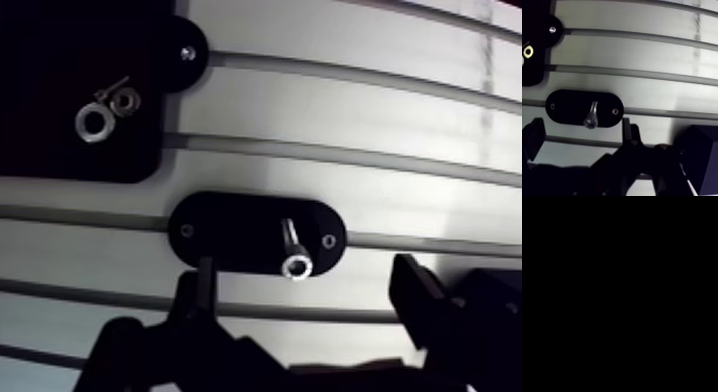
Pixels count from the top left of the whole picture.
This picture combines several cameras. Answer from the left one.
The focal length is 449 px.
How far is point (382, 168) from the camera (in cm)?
26.2
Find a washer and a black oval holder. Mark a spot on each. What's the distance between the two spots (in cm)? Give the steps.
Washer: pixel (94, 120), depth ≈ 24.7 cm
Black oval holder: pixel (232, 230), depth ≈ 25.2 cm
Gap across the image ≈ 10.2 cm
Depth gap = 25.2 − 24.7 = 0.5 cm
Straight-line distance = √(gap across the image² + depth gap²) = √(10.2² + 0.5²) = 10.2 cm
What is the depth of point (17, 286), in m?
0.277
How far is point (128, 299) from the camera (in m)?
0.279
